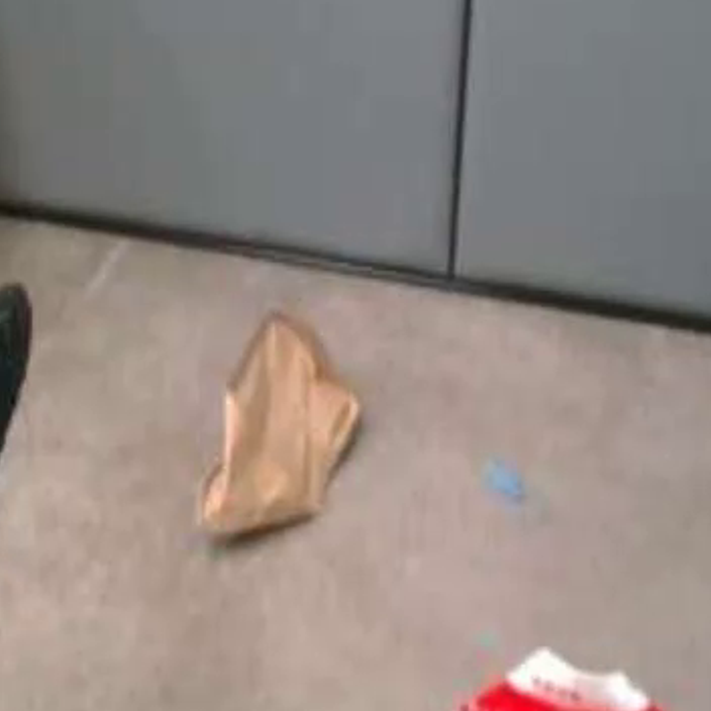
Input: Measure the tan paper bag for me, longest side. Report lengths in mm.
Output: 191 millimetres
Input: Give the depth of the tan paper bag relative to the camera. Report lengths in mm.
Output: 832 millimetres
